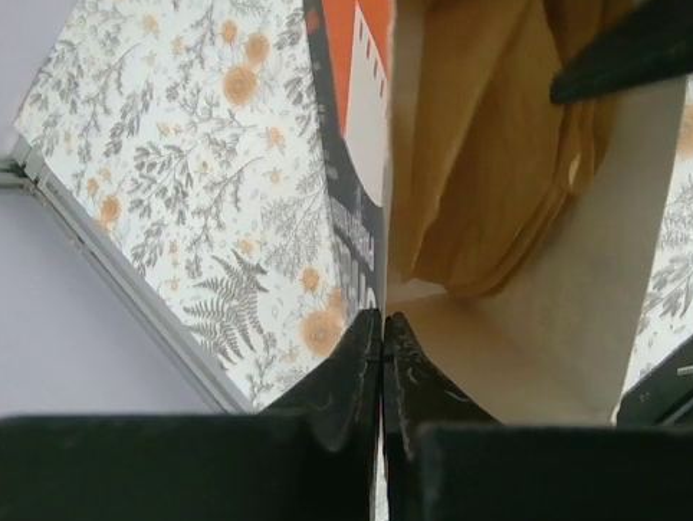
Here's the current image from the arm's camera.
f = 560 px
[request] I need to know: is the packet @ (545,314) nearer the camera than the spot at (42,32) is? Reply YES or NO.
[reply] YES.
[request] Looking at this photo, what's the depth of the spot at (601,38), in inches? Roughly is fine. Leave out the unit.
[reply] 4
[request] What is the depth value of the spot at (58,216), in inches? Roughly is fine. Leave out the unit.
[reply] 29
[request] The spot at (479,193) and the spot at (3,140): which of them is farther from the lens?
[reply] spot at (3,140)
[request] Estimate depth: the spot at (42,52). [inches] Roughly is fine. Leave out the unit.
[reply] 27
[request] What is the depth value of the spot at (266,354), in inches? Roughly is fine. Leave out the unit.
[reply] 23
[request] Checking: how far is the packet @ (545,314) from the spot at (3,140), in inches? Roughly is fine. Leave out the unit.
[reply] 31
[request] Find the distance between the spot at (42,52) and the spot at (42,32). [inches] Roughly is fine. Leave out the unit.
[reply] 1
